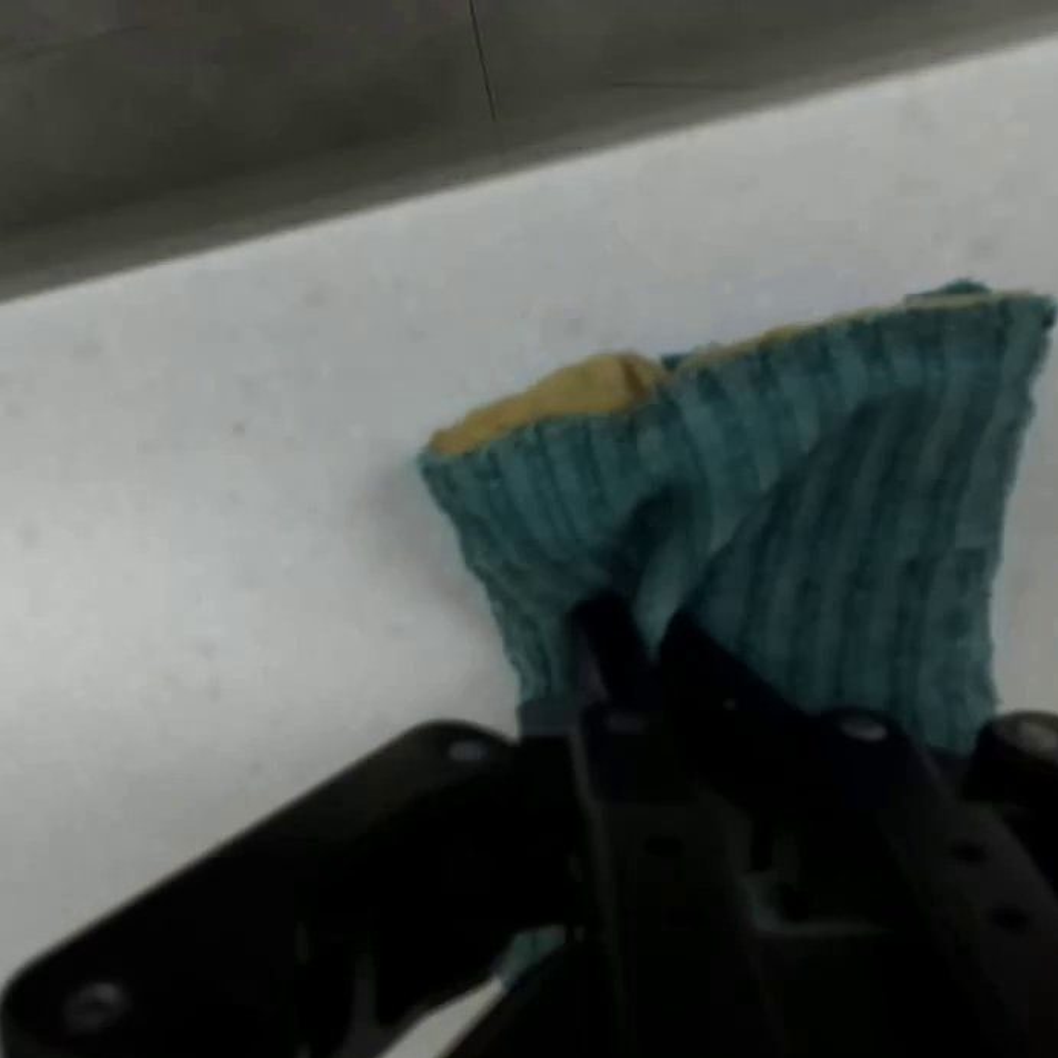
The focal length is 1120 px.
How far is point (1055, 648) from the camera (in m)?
0.18
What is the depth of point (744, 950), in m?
0.08
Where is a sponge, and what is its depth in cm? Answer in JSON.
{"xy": [838, 536], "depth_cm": 14.8}
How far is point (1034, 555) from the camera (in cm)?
17.5
